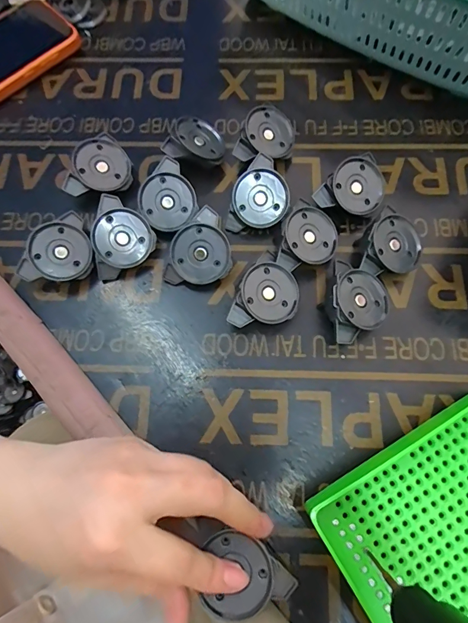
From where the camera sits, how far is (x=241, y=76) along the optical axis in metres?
0.348

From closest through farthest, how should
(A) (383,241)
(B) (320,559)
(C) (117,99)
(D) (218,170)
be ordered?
(B) (320,559) < (A) (383,241) < (D) (218,170) < (C) (117,99)

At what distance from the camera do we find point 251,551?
203 millimetres

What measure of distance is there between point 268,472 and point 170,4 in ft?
1.463

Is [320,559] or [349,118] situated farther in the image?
[349,118]

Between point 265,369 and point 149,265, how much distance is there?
0.120 m

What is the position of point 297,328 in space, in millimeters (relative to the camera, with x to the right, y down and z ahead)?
(46, 13, 271)

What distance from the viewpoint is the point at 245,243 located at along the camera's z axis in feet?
0.964

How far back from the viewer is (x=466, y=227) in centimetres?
29.6

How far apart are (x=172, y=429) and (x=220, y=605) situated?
0.100 m

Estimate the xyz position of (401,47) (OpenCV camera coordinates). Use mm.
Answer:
(137, -216, 309)

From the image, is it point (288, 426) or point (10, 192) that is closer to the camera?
point (288, 426)

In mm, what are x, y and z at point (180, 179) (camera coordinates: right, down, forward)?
(-40, -100, 283)

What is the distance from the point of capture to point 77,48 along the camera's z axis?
35.4cm

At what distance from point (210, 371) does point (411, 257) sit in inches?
6.62

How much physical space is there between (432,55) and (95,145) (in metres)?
0.277

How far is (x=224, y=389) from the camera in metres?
0.257

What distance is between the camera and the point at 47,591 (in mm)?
263

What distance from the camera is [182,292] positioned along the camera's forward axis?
28.1cm

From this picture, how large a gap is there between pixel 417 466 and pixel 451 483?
0.021 m

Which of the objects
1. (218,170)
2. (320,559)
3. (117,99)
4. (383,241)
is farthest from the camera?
(117,99)

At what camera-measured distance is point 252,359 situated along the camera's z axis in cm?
26.4

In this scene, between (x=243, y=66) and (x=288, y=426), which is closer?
(x=288, y=426)
